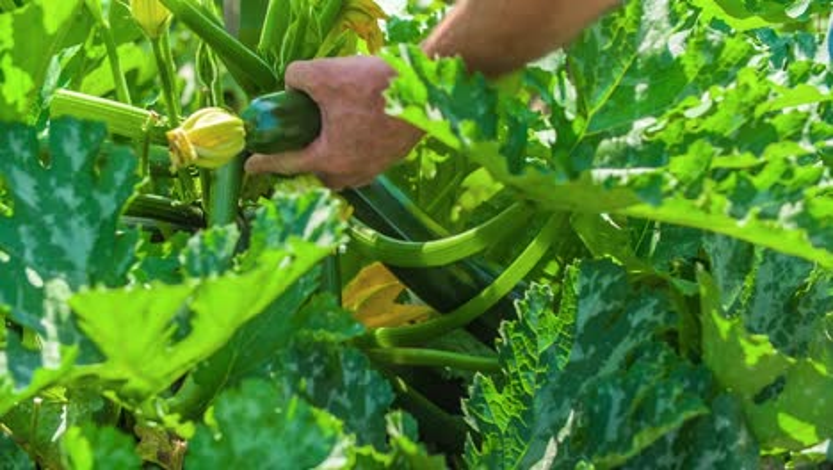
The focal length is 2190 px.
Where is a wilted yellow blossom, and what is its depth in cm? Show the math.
Pixel: (207, 139)
Endpoints: (171, 150), (242, 127)
Apparent size = √((242 − 171)² + (150 − 127)²) = 75 px
Real size ≈ 5.5 cm
Depth = focal length × real size / apparent size = 2190 × 5.5 / 75 = 160.6 cm
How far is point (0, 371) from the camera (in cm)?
135.1
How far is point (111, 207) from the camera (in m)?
1.443
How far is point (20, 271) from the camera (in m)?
1.403
